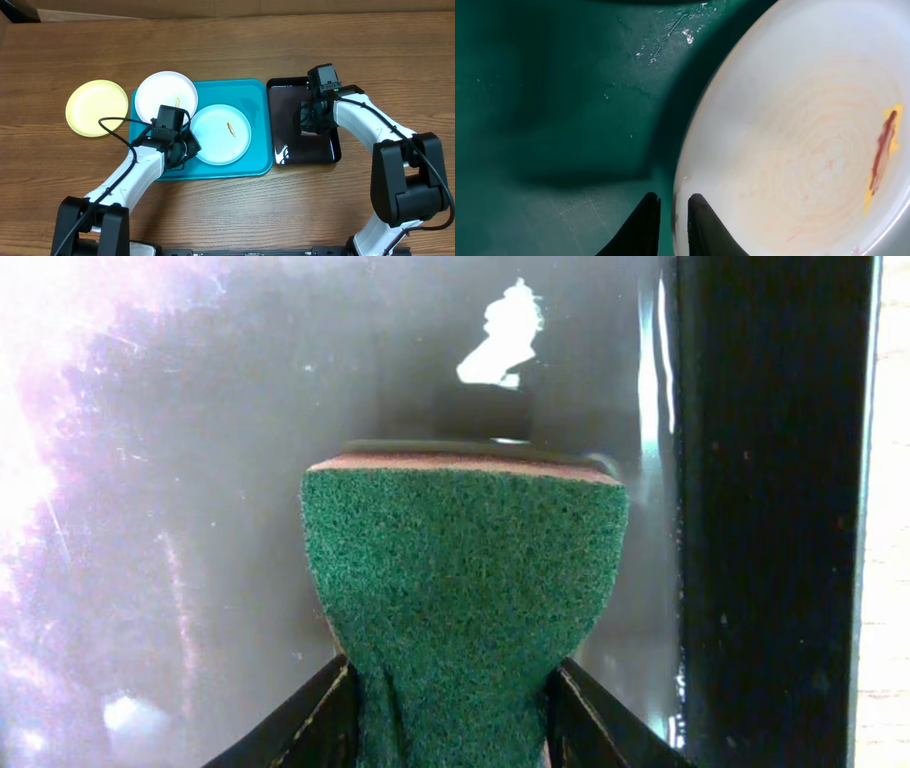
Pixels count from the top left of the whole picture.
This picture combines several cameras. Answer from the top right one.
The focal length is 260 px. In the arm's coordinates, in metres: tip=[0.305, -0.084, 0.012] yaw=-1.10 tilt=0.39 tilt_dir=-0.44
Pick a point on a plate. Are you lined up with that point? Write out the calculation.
Plate: pixel (799, 130)
Spot straight below the gripper: (660, 185)
Error right in the picture: about 0.068 m
Error up in the picture: about 0.021 m
Picture right, in the arm's axes = (cos(yaw), sin(yaw)) = (cos(-1.10), sin(-1.10)) = (0.454, -0.891)
Picture up, in the arm's axes = (-sin(yaw), cos(yaw)) = (0.891, 0.454)
Move = error right * picture right + error up * picture up = 0.068 * (0.454, -0.891) + 0.021 * (0.891, 0.454) = (0.050, -0.051) m
Target = tip + move = (0.305, -0.084) + (0.050, -0.051) = (0.355, -0.135) m
Length of the move = sqrt(0.050^2 + (-0.051)^2) = 0.071 m
Lined up (within 0.02 m)? 0.071 >= 0.02, so no
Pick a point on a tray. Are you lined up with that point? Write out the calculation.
Tray: pixel (540, 91)
Spot straight below the gripper: (660, 185)
Error right in the picture: about -0.044 m
Error up in the picture: about 0.042 m
Picture right, in the arm's axes = (cos(yaw), sin(yaw)) = (cos(-1.10), sin(-1.10)) = (0.454, -0.891)
Picture up, in the arm's axes = (-sin(yaw), cos(yaw)) = (0.891, 0.454)
Move = error right * picture right + error up * picture up = -0.044 * (0.454, -0.891) + 0.042 * (0.891, 0.454) = (0.017, 0.058) m
Target = tip + move = (0.305, -0.084) + (0.017, 0.058) = (0.322, -0.026) m
Length of the move = sqrt(0.017^2 + 0.058^2) = 0.060 m
Lined up (within 0.02 m)? 0.060 >= 0.02, so no
